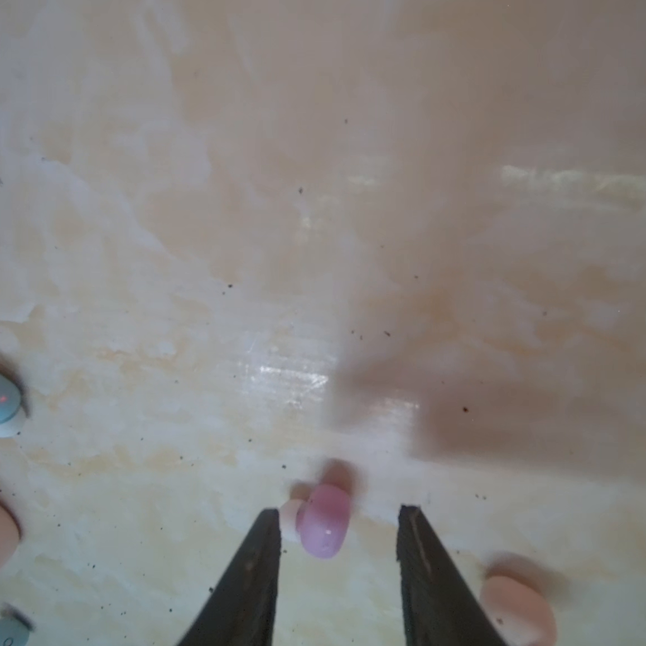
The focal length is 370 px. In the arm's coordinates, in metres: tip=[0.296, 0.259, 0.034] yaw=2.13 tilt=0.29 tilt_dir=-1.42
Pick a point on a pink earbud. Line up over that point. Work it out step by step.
Pink earbud: pixel (518, 610)
Going straight down, the gripper lands at: (356, 468)
Error right in the image ≈ 0.050 m
Error up in the image ≈ -0.030 m
Image right, in the arm's axes = (cos(yaw), sin(yaw)) = (cos(2.13), sin(2.13)) = (-0.531, 0.848)
Image up, in the arm's axes = (-sin(yaw), cos(yaw)) = (-0.848, -0.531)
Move = error right × image right + error up × image up = 0.050 × (-0.531, 0.848) + (-0.030) × (-0.848, -0.531) = (-0.001, 0.058) m
Goal = tip + move = (0.296, 0.259) + (-0.001, 0.058) = (0.295, 0.317) m
Length of the move = √((-0.001)² + 0.058²) = 0.058 m
Lined up before moving (within 0.02 m)? 0.058 ≥ 0.02, so no
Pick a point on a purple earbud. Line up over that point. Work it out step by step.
Purple earbud: pixel (323, 529)
Going straight down, the gripper lands at: (356, 468)
Error right in the image ≈ -0.007 m
Error up in the image ≈ -0.013 m
Image right, in the arm's axes = (cos(yaw), sin(yaw)) = (cos(2.13), sin(2.13)) = (-0.531, 0.848)
Image up, in the arm's axes = (-sin(yaw), cos(yaw)) = (-0.848, -0.531)
Move = error right × image right + error up × image up = -0.007 × (-0.531, 0.848) + (-0.013) × (-0.848, -0.531) = (0.015, 0.001) m
Goal = tip + move = (0.296, 0.259) + (0.015, 0.001) = (0.311, 0.260) m
Length of the move = √(0.015² + 0.001²) = 0.015 m
Lined up before moving (within 0.02 m)? 0.015 < 0.02, so yes
